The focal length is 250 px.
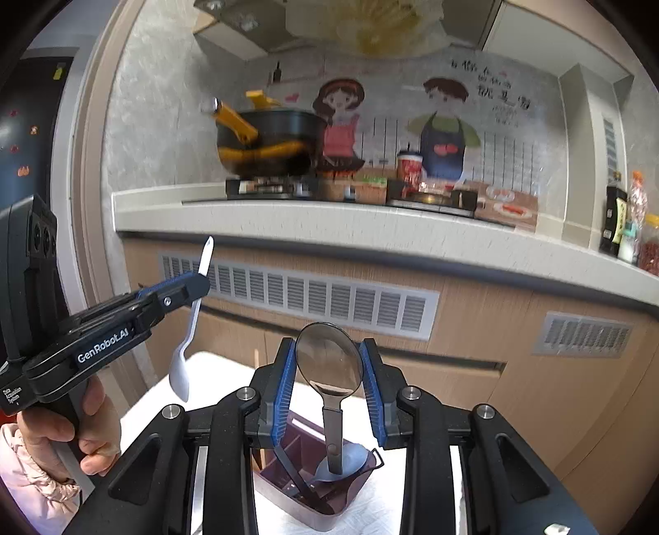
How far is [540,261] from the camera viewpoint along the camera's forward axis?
0.250m

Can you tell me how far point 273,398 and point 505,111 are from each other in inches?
41.16

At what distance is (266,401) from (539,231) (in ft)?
3.330

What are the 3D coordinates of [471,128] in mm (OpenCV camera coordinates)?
(497, -524, 661)

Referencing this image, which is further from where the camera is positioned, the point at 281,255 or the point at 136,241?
the point at 136,241

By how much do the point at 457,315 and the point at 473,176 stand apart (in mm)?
640

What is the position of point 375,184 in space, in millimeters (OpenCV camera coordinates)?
(101, -205, 515)

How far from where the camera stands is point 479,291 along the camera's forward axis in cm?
31.7

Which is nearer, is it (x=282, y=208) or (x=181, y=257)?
(x=282, y=208)

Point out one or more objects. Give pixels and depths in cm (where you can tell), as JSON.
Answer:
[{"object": "blue spoon", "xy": [350, 457], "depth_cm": 21.2}, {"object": "metal spoon", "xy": [330, 354], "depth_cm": 11.6}, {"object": "white cloth-covered table", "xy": [213, 366], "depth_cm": 47.8}, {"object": "bin", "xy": [330, 506]}]

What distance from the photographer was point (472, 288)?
31.9 cm

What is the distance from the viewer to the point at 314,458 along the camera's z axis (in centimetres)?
25.3

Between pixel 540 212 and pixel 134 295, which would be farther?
pixel 540 212

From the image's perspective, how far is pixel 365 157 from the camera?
82.2cm

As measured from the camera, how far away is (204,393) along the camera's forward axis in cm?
40.3

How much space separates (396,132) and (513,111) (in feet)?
1.558

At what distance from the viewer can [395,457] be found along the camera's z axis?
0.304 metres

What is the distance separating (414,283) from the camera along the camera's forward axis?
34.5 centimetres
